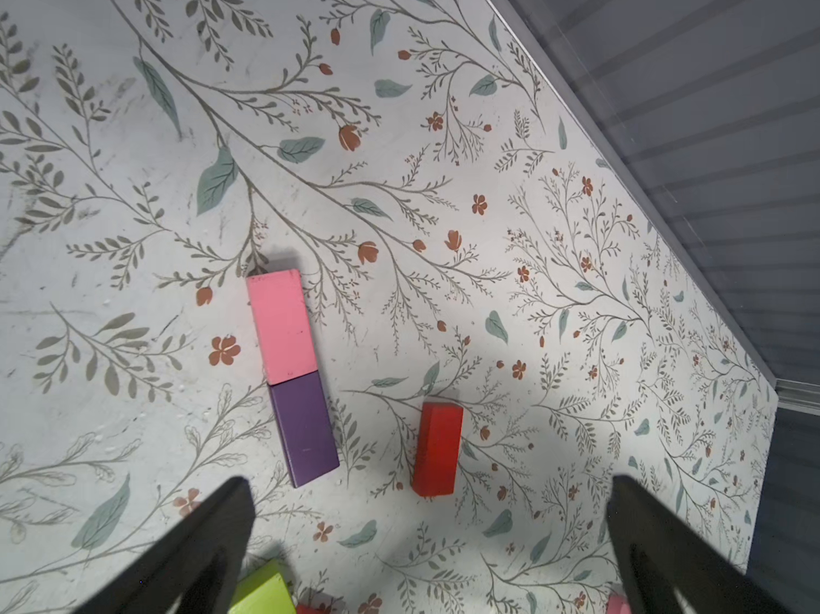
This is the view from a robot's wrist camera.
How far must the fingertips go to be at the red brick in cm? Answer in a sentence.
Answer: That's about 18.3 centimetres.
hand lined up w/ the pink block seen at (280, 327) to within 4 centimetres? (yes/no)
Answer: no
Work out how far the gripper fingertips are from the purple block seen at (303, 429). [cm] Tell me briefly.
Answer: Something like 14.8 centimetres.
